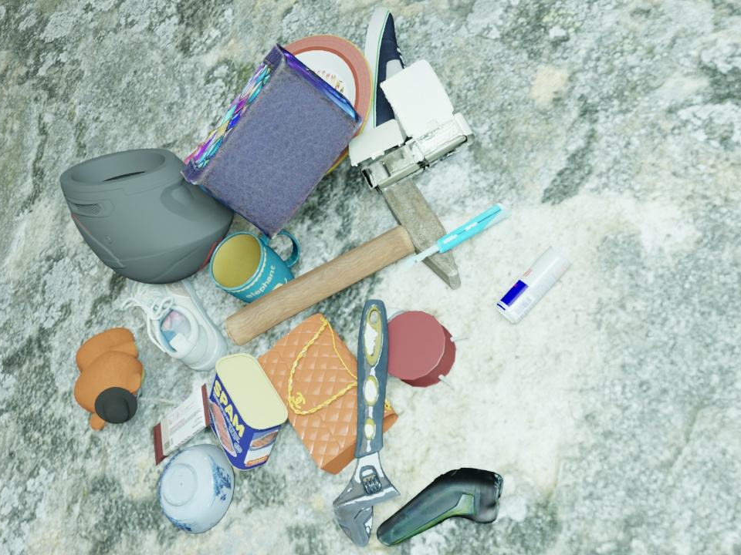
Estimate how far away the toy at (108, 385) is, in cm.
101.8
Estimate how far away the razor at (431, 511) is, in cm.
75.1
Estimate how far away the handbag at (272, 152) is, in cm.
86.8
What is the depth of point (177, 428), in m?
0.93
